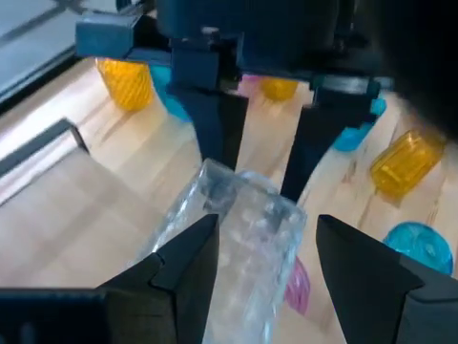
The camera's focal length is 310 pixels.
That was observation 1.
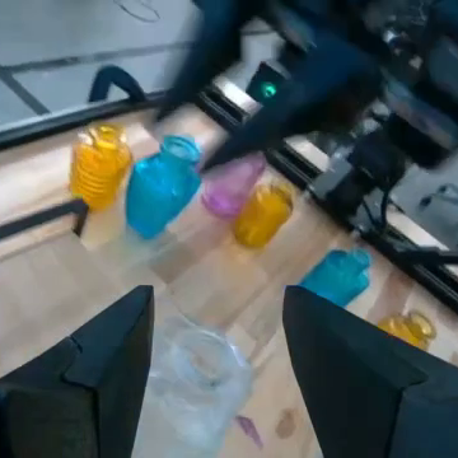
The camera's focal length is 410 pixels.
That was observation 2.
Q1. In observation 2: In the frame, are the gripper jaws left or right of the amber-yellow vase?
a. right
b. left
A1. a

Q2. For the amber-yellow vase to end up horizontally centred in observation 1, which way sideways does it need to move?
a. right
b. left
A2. b

